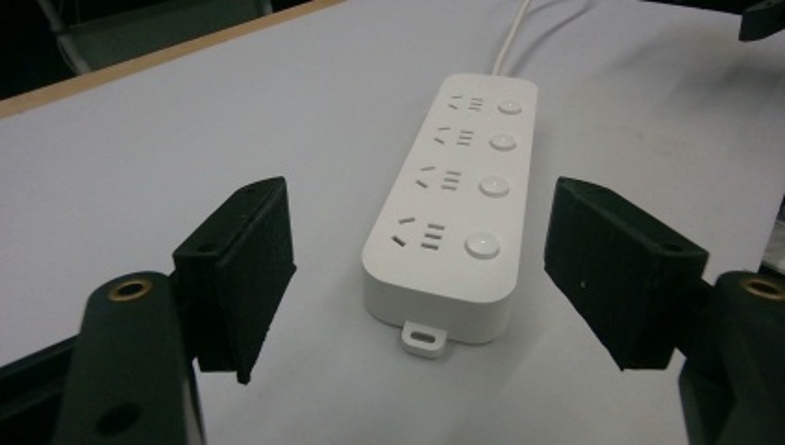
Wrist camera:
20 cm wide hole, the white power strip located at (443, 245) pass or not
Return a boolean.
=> True
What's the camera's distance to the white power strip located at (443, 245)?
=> 17.9 cm
